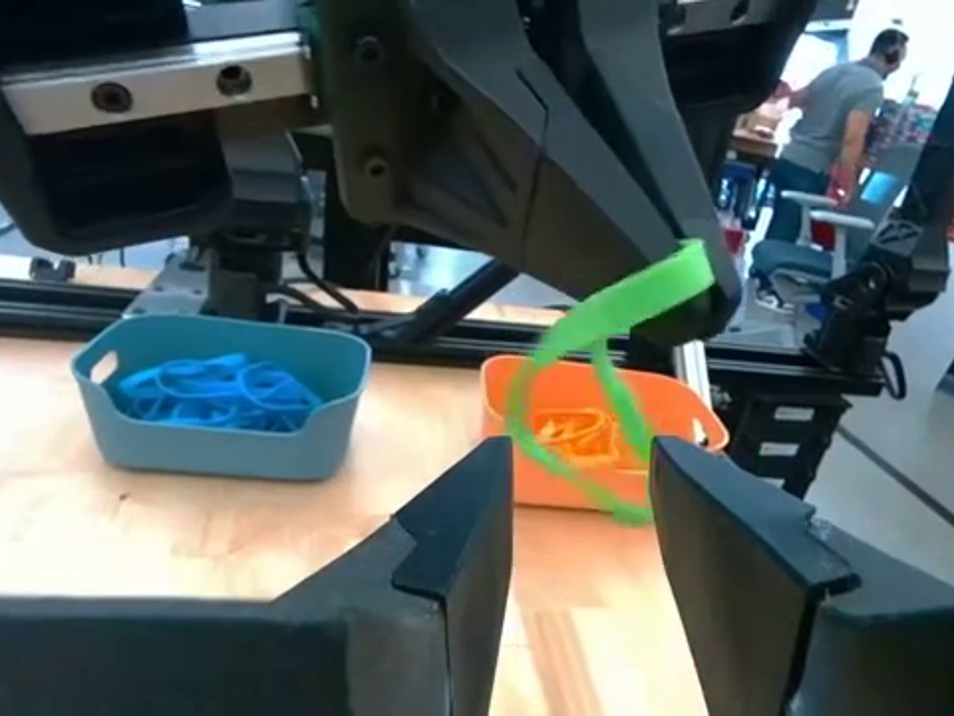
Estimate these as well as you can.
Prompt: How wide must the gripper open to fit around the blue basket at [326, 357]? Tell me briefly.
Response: Probably around 142 mm.

